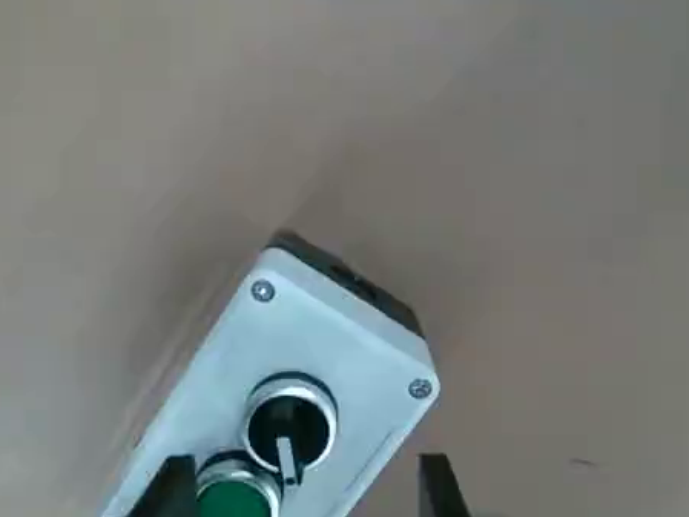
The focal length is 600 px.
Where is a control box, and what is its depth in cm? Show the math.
Position in the image: (309, 381)
Opposite edges: (176, 381), (352, 505)
Size in the image = sqrt((352 - 176)**2 + (505 - 381)**2) = 215 px
Actual size ~ 7.0 cm
Depth = focal length * actual size / size in the image = 600 * 7.0 / 215 = 19.5 cm
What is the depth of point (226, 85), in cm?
22.5
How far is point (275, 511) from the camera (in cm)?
18.1
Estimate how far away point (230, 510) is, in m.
0.18
